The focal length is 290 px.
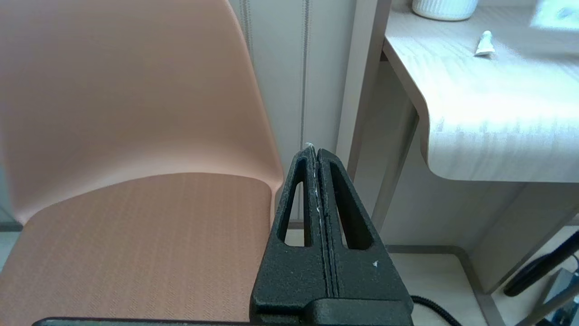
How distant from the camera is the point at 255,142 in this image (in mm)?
588

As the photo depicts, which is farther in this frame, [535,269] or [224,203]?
[535,269]

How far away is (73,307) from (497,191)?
975mm

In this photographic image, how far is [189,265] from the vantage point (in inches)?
18.52

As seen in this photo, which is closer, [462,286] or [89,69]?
[89,69]

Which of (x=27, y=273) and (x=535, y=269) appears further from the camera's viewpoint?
(x=535, y=269)

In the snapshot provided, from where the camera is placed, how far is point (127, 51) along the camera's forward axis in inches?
17.47

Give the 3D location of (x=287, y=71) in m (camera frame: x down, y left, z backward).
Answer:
(-0.190, 0.006, -0.581)

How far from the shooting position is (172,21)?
43.0 cm

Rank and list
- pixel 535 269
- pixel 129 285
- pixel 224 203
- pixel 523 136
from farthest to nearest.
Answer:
pixel 535 269 > pixel 224 203 > pixel 129 285 > pixel 523 136

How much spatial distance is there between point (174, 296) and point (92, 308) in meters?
0.12

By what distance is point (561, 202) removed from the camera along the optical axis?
26.18 inches

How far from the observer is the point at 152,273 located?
0.46m

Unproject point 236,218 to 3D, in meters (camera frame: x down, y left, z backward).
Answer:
(0.092, 0.097, -0.536)

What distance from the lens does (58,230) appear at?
514 millimetres

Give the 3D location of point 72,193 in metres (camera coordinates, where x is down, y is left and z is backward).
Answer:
(0.051, 0.430, -0.575)

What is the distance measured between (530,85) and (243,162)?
47.7 centimetres

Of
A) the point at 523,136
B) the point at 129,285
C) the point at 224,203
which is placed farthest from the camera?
the point at 224,203

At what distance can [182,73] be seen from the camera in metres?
0.49

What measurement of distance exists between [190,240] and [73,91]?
30.4 centimetres

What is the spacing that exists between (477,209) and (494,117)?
0.68 meters

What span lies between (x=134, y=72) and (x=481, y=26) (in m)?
0.55

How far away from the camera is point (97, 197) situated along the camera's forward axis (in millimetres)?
567
